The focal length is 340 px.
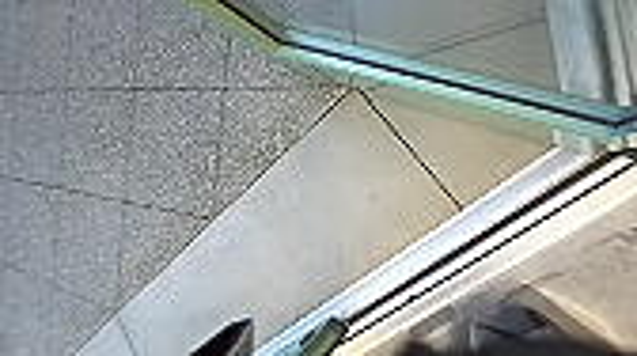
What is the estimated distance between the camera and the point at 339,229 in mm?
1223

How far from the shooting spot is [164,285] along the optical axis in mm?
1605

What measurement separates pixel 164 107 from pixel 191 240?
63.1 centimetres

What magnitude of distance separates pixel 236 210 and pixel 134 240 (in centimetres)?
69.5

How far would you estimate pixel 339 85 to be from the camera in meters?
1.22

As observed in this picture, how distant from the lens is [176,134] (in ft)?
5.17

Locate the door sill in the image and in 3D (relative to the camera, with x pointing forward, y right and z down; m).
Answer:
(456, 244), at (0.998, 0.406, 0.194)

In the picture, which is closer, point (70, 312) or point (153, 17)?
point (153, 17)

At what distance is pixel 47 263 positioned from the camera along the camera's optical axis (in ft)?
6.64

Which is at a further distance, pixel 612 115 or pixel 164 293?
pixel 164 293

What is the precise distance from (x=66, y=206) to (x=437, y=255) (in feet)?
6.52

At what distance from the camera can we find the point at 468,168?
1035 mm

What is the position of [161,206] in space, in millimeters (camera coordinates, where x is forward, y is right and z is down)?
(1631, -744, 137)

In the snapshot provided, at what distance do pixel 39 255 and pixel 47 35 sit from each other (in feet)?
4.24

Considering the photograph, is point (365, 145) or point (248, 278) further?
point (248, 278)

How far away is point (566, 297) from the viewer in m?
0.89

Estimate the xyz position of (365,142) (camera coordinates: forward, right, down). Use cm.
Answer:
(116.8, 16.5, -12.2)

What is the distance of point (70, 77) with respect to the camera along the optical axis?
6.174 feet
